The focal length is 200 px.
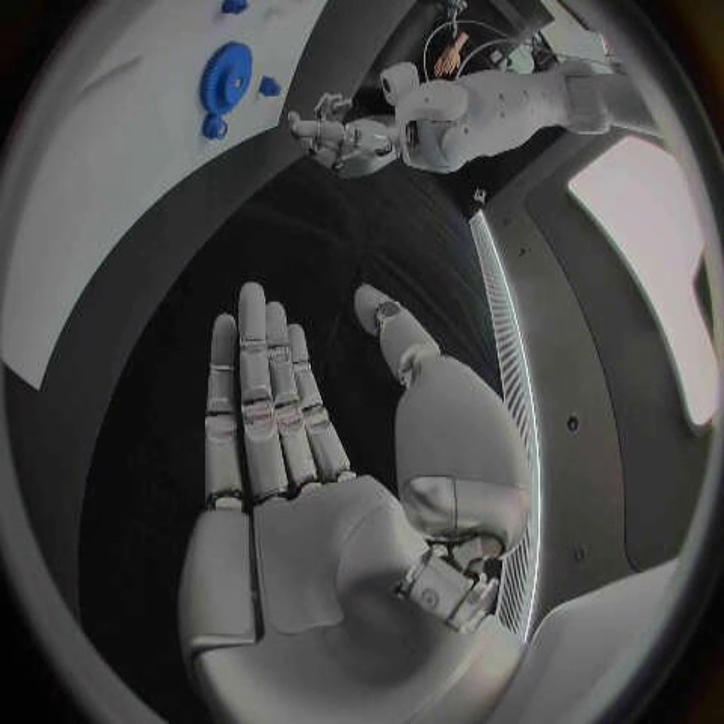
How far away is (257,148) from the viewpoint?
9.08 inches

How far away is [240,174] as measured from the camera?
234mm
